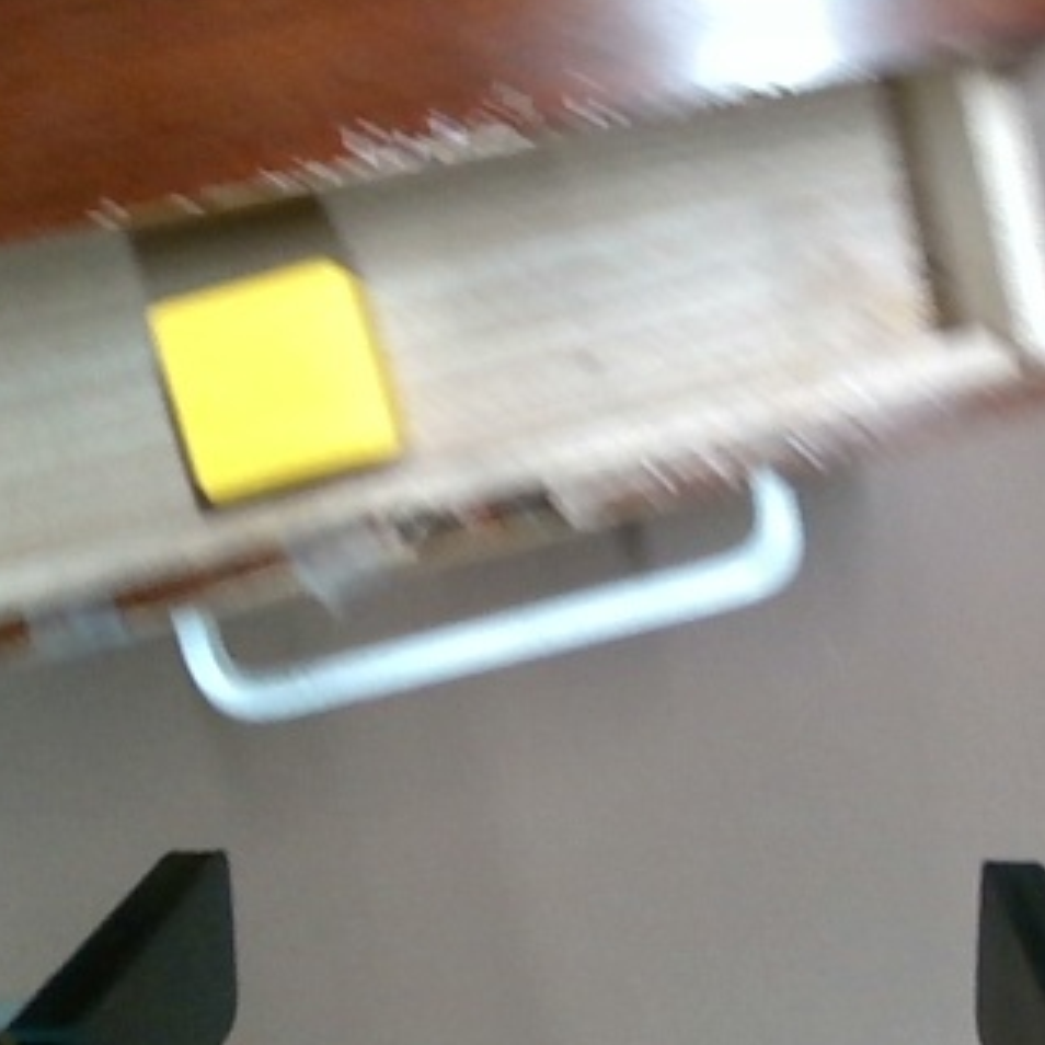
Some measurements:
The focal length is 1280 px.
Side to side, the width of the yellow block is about 52 mm.
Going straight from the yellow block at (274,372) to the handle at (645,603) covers 113 mm.
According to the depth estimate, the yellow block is 321 mm from the camera.
